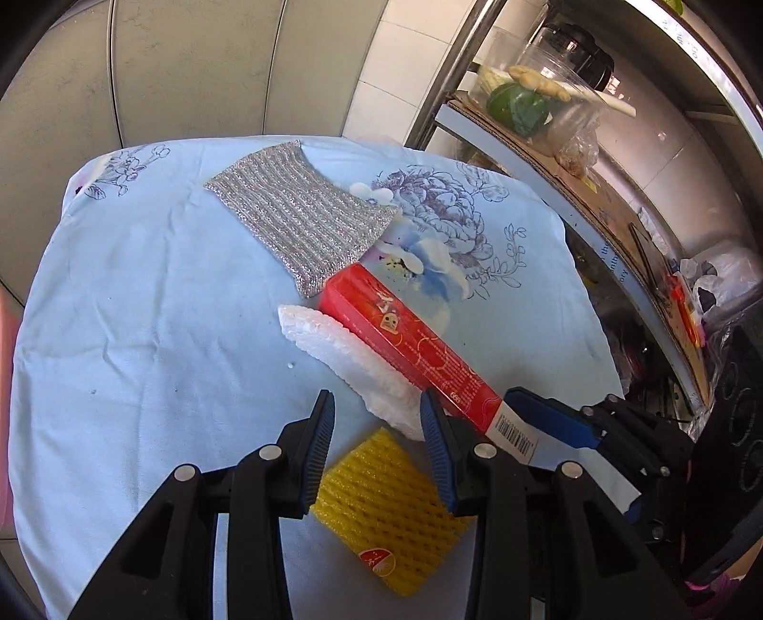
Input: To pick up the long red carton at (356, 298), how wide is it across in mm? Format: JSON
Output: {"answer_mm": 24}
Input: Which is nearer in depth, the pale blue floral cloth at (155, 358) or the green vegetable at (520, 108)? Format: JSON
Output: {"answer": "pale blue floral cloth"}
